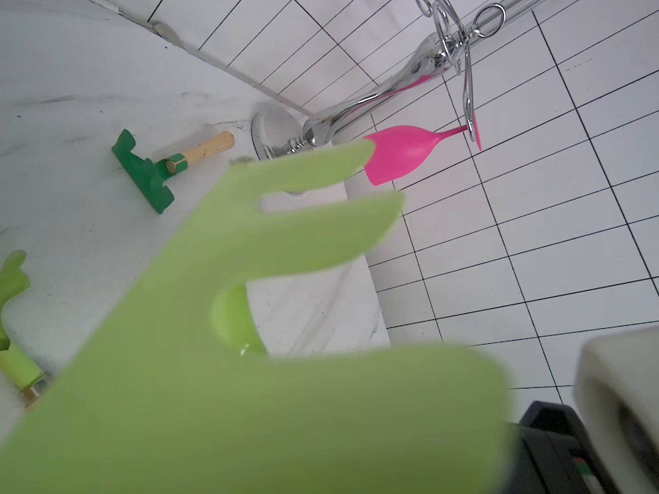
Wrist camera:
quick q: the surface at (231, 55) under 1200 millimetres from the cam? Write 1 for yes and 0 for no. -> 1
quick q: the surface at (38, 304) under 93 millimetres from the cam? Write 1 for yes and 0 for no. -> 0
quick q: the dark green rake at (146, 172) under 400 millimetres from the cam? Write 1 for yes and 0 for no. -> 1
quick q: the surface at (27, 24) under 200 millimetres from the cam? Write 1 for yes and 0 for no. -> 0
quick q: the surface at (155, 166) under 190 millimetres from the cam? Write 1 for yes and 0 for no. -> 0
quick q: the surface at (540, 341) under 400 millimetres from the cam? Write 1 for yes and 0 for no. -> 0
